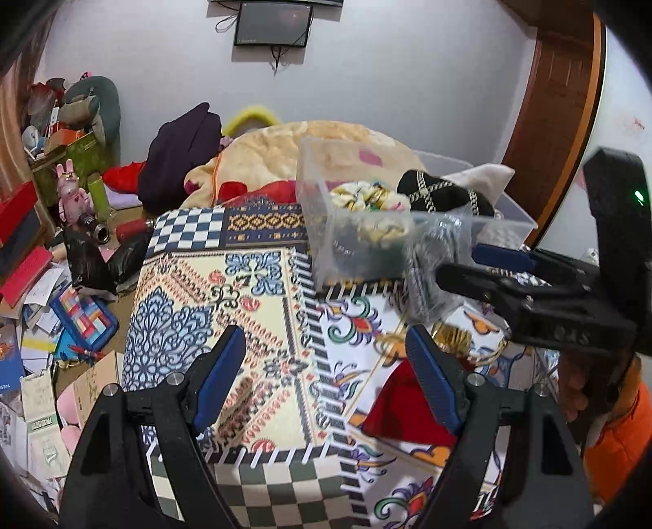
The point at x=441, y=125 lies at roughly 156 cm from the camera.
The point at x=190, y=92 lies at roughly 104 cm from the camera.
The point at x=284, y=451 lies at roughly 11 cm from the camera.
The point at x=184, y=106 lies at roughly 109 cm from the camera.
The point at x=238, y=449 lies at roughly 11 cm from the camera.
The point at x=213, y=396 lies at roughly 7 cm from the camera.
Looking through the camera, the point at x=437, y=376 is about 8 cm away.
